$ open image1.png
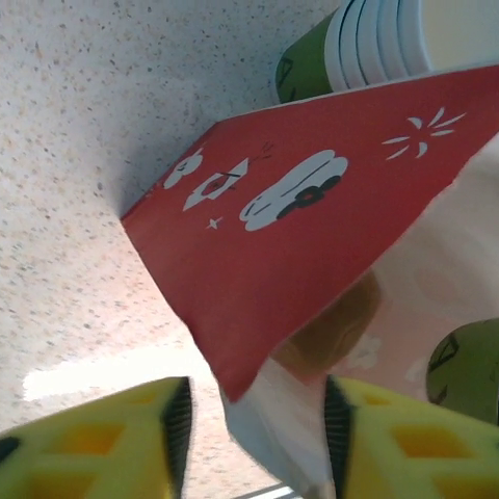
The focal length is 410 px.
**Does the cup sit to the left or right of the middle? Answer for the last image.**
Right.

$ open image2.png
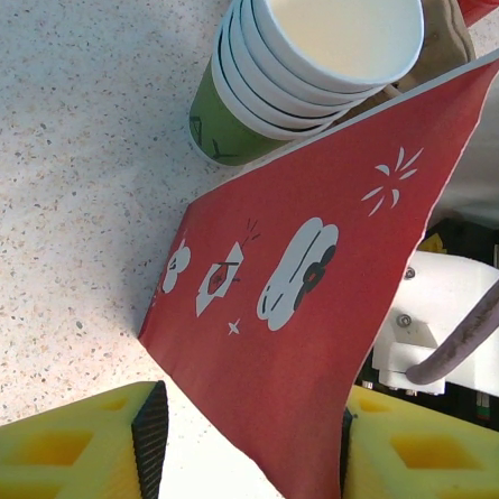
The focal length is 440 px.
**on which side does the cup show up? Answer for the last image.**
Right.

